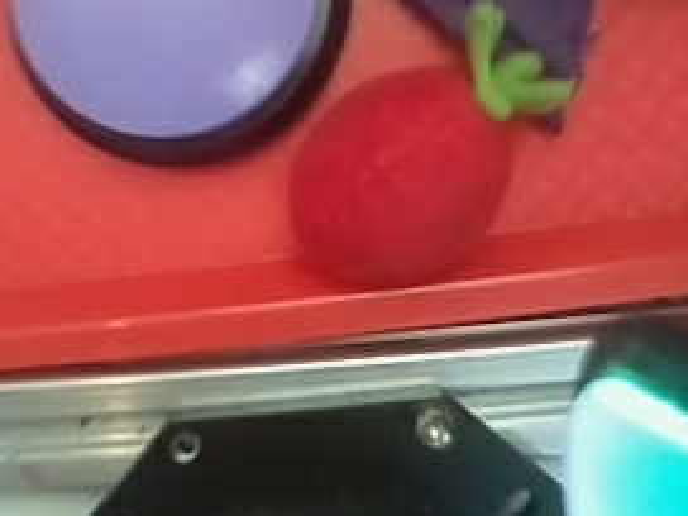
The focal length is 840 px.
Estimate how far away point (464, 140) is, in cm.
17.5
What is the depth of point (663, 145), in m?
0.210
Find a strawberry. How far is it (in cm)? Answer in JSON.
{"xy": [400, 173], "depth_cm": 17.6}
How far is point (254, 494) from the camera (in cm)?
19.0
